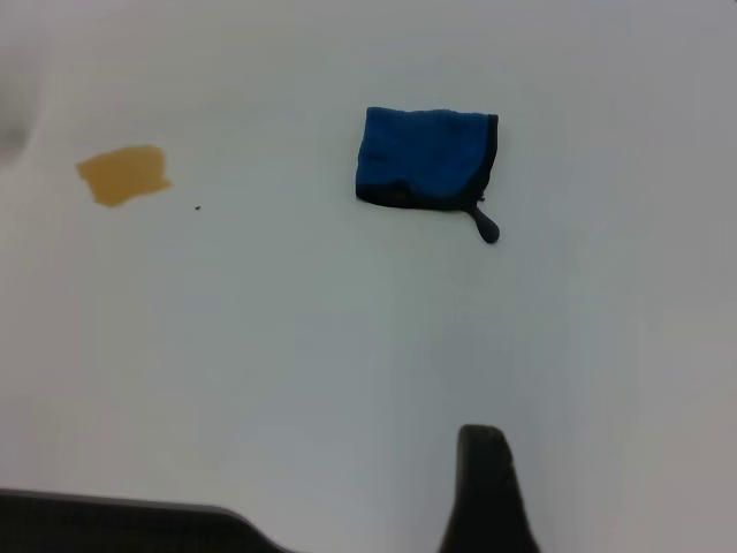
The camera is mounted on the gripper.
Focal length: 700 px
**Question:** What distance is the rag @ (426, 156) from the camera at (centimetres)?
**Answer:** 61.1

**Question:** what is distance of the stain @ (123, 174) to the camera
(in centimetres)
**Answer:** 61.5

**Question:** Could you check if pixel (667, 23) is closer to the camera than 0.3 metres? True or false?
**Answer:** False.

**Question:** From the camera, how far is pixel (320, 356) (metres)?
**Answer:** 0.521

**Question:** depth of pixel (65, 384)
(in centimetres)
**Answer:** 51.1

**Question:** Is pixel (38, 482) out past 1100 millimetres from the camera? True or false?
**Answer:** False.

